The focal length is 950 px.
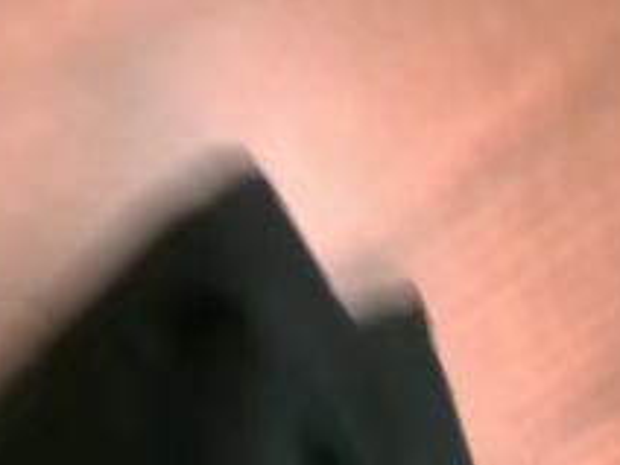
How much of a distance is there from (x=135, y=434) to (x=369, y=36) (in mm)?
162

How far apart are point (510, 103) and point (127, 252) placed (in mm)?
148

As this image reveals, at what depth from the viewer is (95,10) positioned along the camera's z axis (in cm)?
33.3

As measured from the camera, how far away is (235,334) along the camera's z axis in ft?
1.020

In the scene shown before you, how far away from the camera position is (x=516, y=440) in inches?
13.33

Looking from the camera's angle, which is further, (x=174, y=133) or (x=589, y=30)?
(x=589, y=30)

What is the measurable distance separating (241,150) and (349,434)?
0.343 feet

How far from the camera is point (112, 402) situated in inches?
12.02

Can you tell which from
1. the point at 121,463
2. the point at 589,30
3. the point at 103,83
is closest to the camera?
the point at 121,463

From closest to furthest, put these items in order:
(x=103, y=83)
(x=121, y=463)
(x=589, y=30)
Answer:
(x=121, y=463), (x=103, y=83), (x=589, y=30)

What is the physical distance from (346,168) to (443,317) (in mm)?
63

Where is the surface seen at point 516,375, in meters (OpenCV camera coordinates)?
(0.072, 0.051, 0.341)

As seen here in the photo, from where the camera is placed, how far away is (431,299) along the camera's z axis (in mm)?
339

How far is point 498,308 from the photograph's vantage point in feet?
1.124

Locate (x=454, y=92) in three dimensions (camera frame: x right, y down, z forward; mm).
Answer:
(52, -51, 348)

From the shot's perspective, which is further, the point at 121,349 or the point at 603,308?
the point at 603,308

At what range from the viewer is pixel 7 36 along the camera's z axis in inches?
12.90

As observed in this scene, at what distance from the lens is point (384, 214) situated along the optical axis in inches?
13.39

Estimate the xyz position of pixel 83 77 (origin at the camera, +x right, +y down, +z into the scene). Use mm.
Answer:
(-80, -54, 330)

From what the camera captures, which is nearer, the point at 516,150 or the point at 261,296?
the point at 261,296

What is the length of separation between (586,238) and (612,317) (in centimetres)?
3.0

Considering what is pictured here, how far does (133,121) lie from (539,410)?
0.176m

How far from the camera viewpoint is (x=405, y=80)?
346 millimetres
